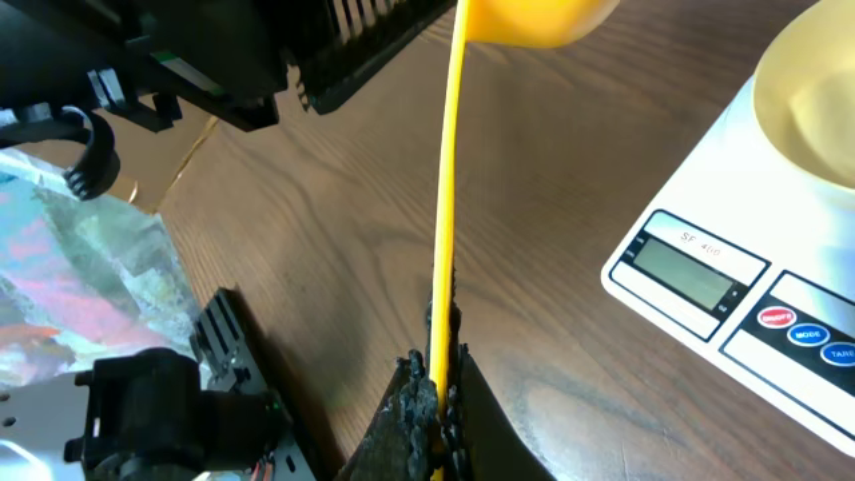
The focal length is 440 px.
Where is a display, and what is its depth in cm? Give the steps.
Pixel: (690, 278)
Endpoints: (673, 289), (691, 259)
Apparent span = sqrt((691 - 673)^2 + (289 - 259)^2) = 35 px
True span ≈ 2.1 cm
Distance = focal length * true span / apparent span = 440 * 2.1 / 35 = 26.4 cm
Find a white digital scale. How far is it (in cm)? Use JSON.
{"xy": [731, 265], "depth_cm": 24.3}
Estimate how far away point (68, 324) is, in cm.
79.8
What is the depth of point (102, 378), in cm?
29.5
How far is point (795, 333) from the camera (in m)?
0.218
